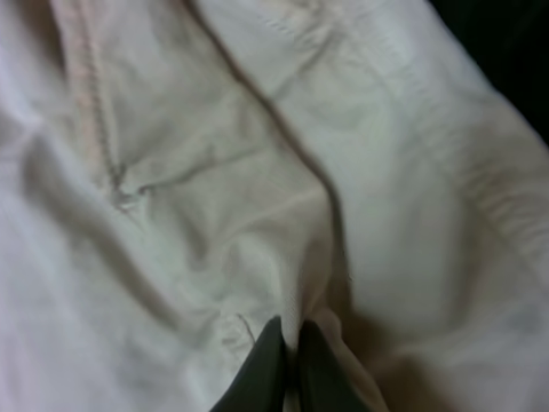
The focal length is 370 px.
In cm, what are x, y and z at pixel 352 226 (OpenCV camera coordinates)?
(2.1, 0.5, 9.7)

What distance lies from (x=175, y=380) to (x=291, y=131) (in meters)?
0.08

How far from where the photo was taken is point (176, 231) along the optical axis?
102 millimetres

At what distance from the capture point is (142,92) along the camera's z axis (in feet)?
0.32

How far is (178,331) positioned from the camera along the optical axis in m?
0.11

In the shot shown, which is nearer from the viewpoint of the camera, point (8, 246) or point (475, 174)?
point (475, 174)

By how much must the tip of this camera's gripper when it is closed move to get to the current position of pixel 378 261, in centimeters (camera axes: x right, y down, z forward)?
(2.3, -2.0, 0.2)

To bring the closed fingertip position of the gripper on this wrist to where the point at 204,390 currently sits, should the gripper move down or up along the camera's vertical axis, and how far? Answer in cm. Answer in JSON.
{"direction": "down", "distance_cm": 2.1}

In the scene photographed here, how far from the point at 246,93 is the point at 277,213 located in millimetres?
32

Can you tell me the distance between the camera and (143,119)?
3.81 inches

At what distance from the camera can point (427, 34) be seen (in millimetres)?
88

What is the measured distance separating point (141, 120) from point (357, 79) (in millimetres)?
56

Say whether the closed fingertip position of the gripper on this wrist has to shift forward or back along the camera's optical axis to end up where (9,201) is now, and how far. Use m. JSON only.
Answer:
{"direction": "forward", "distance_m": 0.018}

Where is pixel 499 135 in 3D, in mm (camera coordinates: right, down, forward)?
(56, -17, 89)

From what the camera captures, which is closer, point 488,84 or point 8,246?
point 488,84

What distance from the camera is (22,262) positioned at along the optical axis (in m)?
0.12

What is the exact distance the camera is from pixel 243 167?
0.10 metres

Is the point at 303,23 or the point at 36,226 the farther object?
the point at 36,226

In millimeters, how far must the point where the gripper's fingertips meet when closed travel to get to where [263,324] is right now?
8

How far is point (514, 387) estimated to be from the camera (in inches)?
3.70

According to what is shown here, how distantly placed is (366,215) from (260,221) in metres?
0.03

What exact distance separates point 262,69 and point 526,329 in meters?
0.10

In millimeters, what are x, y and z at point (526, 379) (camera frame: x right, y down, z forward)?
(66, 45, 93)

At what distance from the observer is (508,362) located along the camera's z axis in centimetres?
9.4

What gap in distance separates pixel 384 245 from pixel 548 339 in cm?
4.7
